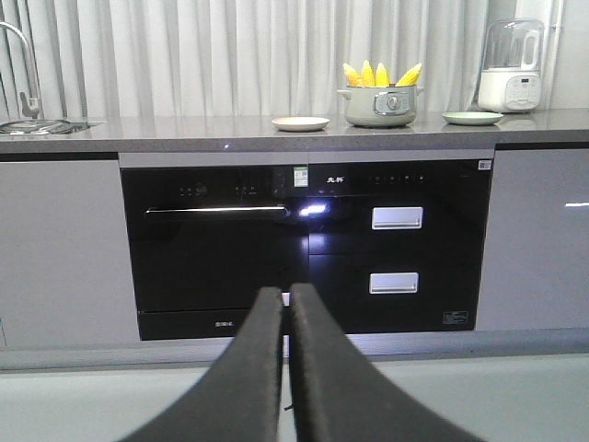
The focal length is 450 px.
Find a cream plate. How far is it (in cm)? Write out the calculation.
Position in the image: (299, 123)
Opposite edges: (273, 124), (327, 124)
Size in pixels = 327 − 273 = 54 px
Real size ≈ 17.3 cm
Depth = focal length × real size ÷ size in pixels = 450 × 17.3 ÷ 54 = 144.2 cm
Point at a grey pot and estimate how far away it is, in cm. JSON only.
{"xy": [379, 105], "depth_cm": 145.1}
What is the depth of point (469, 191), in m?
1.461
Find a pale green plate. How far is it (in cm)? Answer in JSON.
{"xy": [471, 118], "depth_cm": 153.1}
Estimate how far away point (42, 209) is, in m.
1.404
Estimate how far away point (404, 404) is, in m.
0.067
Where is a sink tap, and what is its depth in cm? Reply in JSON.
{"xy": [33, 87], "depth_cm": 185.9}
